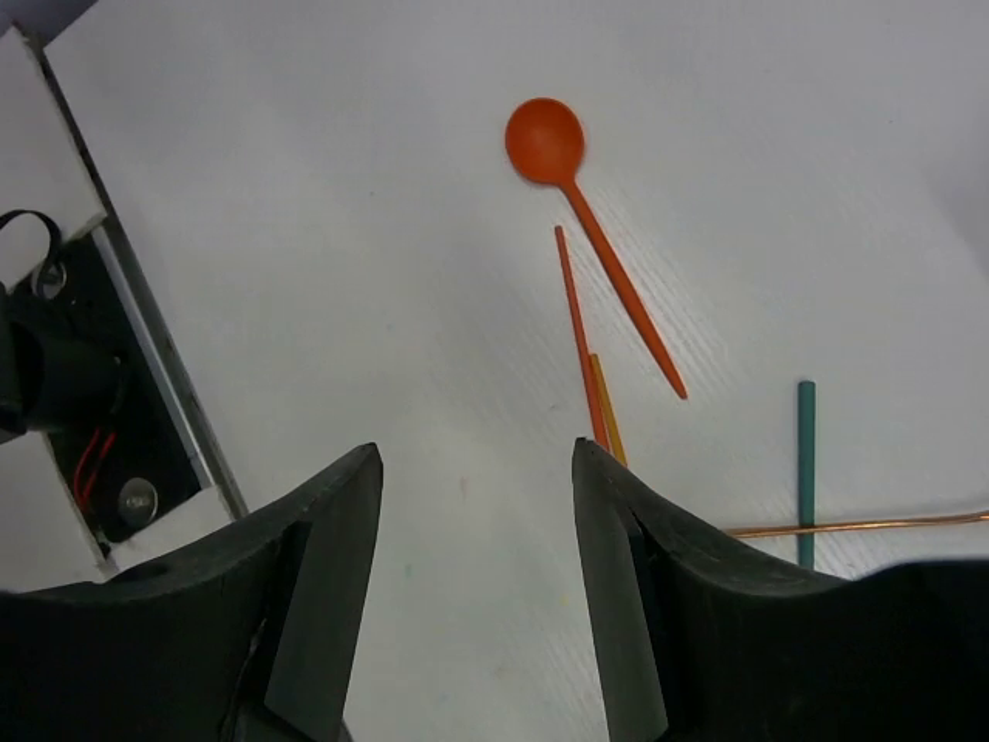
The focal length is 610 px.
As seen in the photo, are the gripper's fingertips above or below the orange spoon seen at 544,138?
Below
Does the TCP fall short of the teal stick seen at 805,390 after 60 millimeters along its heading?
Yes
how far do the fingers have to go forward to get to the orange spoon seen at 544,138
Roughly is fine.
231 millimeters
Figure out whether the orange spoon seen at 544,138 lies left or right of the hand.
Right
